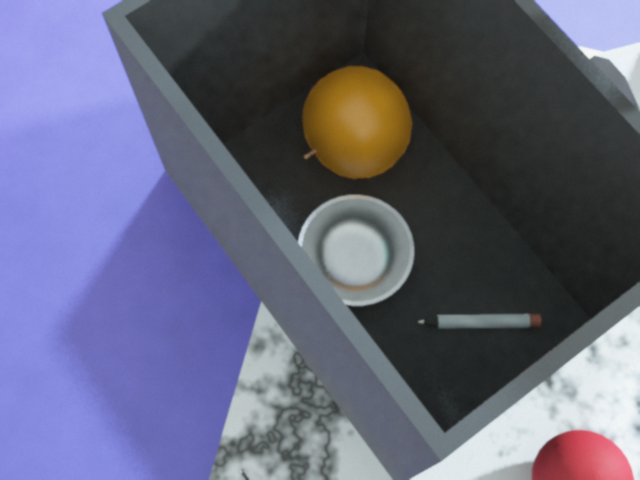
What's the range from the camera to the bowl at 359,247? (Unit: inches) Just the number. 26.1
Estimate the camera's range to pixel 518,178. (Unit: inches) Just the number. 24.2
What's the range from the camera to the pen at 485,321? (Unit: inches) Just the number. 25.2
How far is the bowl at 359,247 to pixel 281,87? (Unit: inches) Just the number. 5.5
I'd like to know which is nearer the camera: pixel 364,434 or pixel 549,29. pixel 549,29
